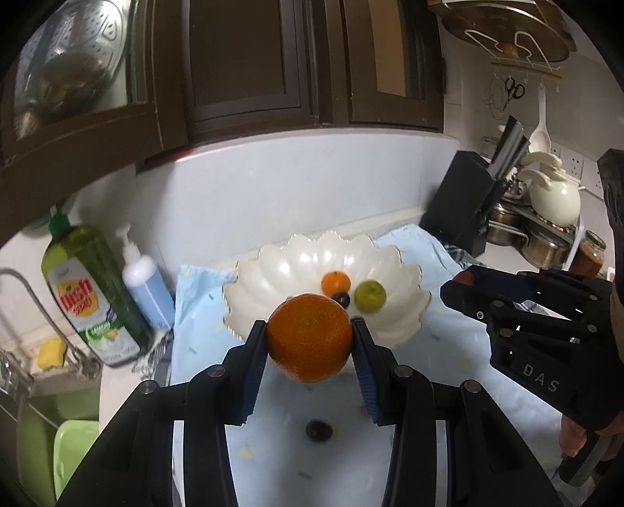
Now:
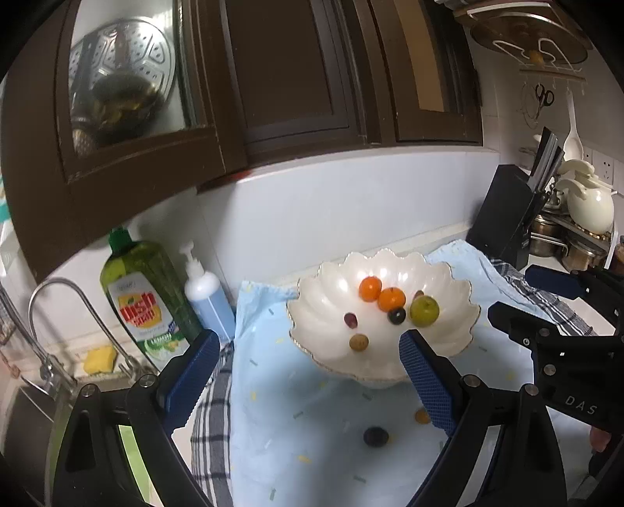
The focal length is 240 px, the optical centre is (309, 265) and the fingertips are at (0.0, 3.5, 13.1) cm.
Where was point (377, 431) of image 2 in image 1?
[319, 425]
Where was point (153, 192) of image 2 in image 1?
[87, 171]
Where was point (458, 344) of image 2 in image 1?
[405, 332]
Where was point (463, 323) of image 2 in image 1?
[412, 310]
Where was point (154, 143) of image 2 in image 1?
[91, 121]
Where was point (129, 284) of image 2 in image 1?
[66, 271]
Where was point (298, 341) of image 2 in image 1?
[233, 327]
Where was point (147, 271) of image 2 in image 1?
[83, 256]
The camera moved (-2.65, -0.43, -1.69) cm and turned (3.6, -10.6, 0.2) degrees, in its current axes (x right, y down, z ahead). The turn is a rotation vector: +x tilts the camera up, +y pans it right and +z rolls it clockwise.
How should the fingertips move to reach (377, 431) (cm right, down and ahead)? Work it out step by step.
Same point in image 1: (319, 425)
Lens distortion: too large to triangulate
Estimated depth ~ 20.6 cm
Right of the camera ~ 7.4 cm
Down from the camera ~ 18.0 cm
From the fingertips = (right, down, depth) - fingertips = (7.4, 18.0, 20.6) - (0.0, 3.5, 13.1) = (7.4, 14.5, 7.5) cm
Between the fingers? no
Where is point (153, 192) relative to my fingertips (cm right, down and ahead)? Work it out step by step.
Same point in image 1: (87, 171)
Lens distortion: too large to triangulate
Estimated depth ~ 19.7 cm
Right of the camera ~ -15.8 cm
Down from the camera ~ -7.4 cm
From the fingertips = (right, down, depth) - fingertips = (-15.8, -7.4, 19.7) - (0.0, 3.5, 13.1) = (-15.8, -10.9, 6.6) cm
Between the fingers? no
